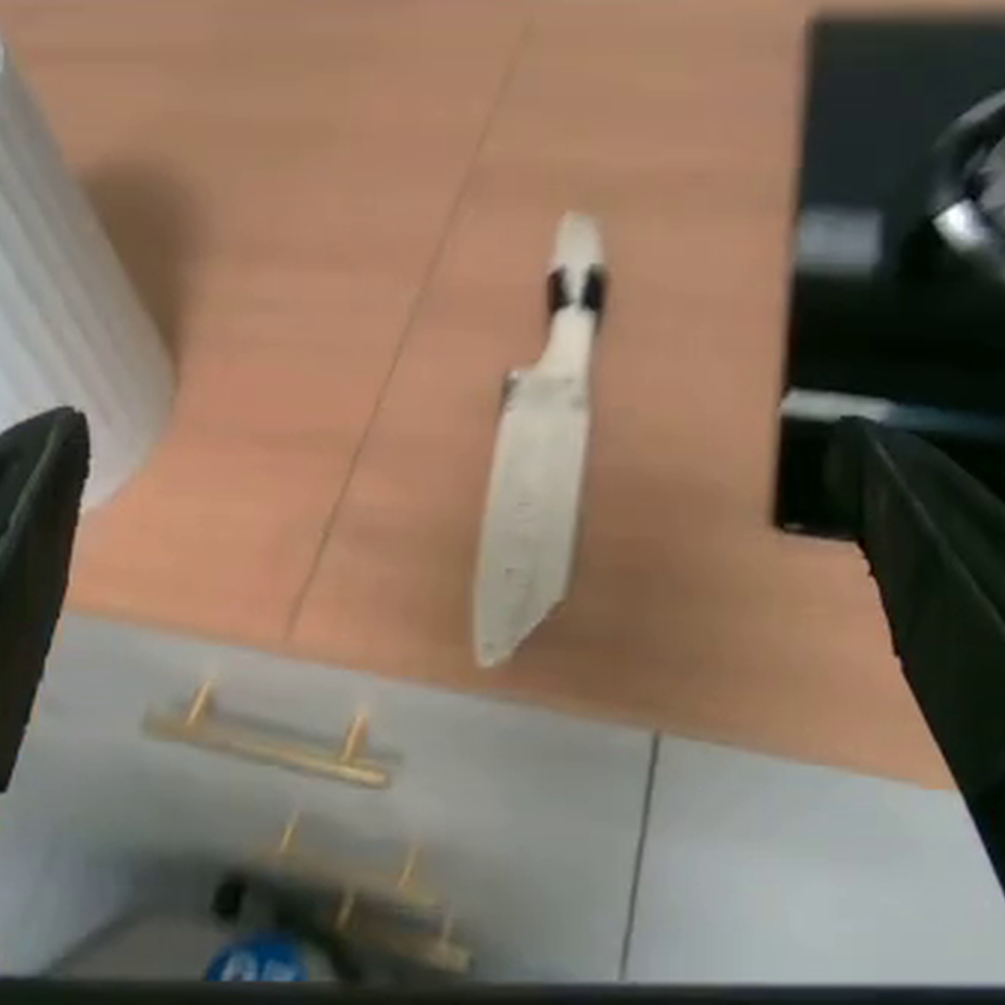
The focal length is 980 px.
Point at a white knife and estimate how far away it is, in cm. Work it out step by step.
Location: (527, 539)
Edge pixels: (498, 435), (584, 447)
Span in the image = √((584 − 498)² + (447 − 435)²) = 87 px
Physical span ≈ 3.9 cm
Distance from the camera = focal length × physical span / span in the image = 980 × 3.9 / 87 = 43.9 cm
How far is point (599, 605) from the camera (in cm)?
39.8
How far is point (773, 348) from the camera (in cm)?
45.5
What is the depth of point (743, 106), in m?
0.559
